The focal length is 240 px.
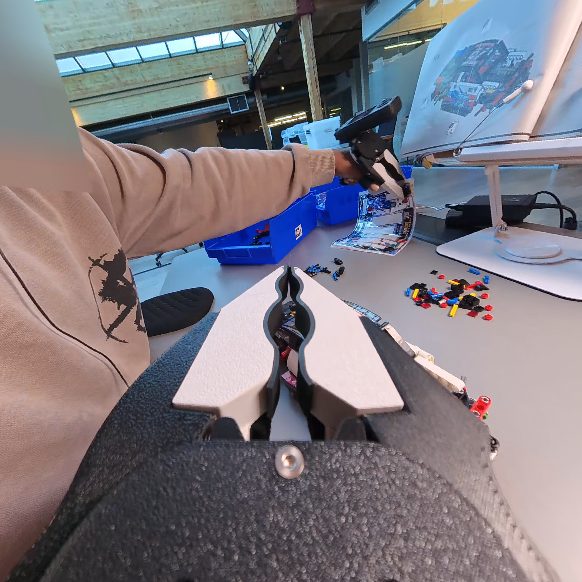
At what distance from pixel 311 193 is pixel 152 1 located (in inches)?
223.62

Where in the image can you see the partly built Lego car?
[443,376]

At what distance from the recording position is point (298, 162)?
0.491 meters

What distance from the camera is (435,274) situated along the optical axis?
1.299 feet

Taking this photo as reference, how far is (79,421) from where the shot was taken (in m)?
0.247

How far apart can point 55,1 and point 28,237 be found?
20.071 feet

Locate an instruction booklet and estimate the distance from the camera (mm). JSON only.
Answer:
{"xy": [488, 78], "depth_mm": 333}

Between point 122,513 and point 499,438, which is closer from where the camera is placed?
point 122,513

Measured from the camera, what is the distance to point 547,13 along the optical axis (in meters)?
0.272

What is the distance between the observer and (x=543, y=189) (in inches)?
94.14

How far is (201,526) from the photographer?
4.1cm

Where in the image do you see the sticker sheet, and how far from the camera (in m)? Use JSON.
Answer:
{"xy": [378, 226], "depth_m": 0.601}

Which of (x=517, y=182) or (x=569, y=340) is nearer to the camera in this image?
(x=569, y=340)

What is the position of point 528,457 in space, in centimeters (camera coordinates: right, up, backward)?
(17.0, -12.0, -17.6)

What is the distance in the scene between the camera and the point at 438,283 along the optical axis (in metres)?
0.373

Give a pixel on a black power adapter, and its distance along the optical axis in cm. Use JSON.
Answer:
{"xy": [516, 210], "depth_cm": 45.0}

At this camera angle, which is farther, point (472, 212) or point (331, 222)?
point (331, 222)

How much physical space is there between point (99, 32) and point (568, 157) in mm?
6097

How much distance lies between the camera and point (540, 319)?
0.907 ft

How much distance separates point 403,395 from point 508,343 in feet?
0.911

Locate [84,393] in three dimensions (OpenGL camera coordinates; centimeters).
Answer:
(-23.0, -11.4, -27.2)
